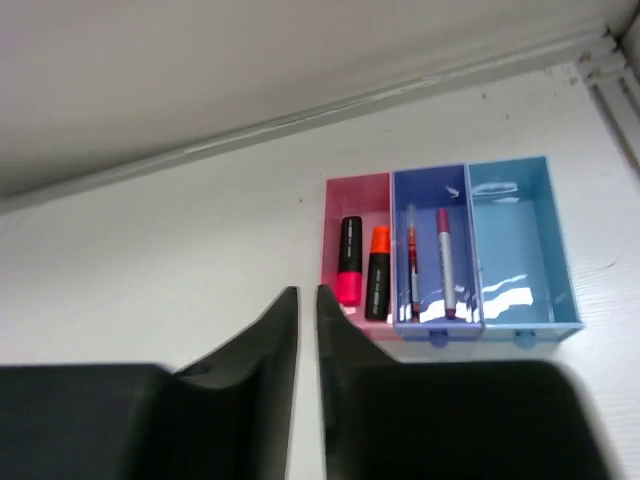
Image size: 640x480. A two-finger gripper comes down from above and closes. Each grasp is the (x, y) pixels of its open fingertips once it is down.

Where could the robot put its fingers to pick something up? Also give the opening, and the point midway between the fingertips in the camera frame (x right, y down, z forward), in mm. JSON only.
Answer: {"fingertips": [[533, 263], [580, 259]], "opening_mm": 39, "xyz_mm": [215, 17, 359]}

